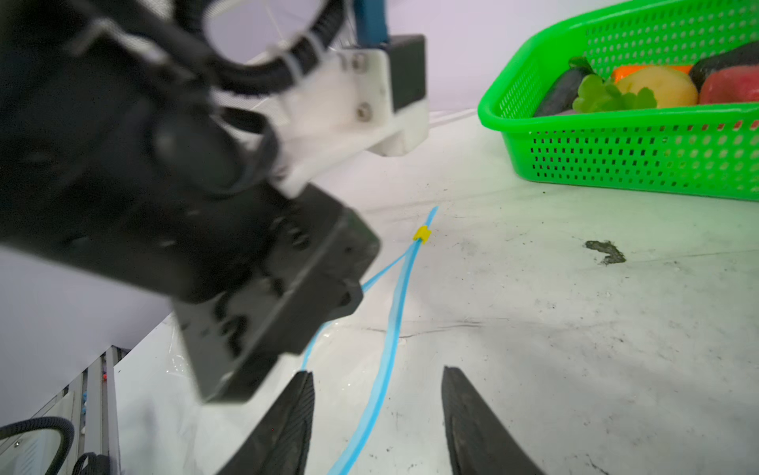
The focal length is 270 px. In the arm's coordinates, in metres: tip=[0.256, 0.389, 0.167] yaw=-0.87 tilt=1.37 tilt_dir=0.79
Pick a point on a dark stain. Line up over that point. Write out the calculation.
Dark stain: at (606, 251)
Going straight down, the gripper lands at: (459, 474)
Gap right in the image ≈ 0.170 m
Gap up in the image ≈ 0.134 m
Image right, in the arm's axes = (cos(yaw), sin(yaw)) = (cos(-0.87), sin(-0.87)) = (0.645, -0.764)
Image up, in the arm's axes = (-sin(yaw), cos(yaw)) = (0.764, 0.645)
Move = gap right × image right + gap up × image up = 0.170 × (0.645, -0.764) + 0.134 × (0.764, 0.645) = (0.212, -0.043) m
Target = tip + move = (0.256, 0.389) + (0.212, -0.043) = (0.468, 0.346) m
Distance to move = √(0.212² + (-0.043)²) = 0.216 m
Lined up already (within 0.02 m)? 0.216 ≥ 0.02, so no
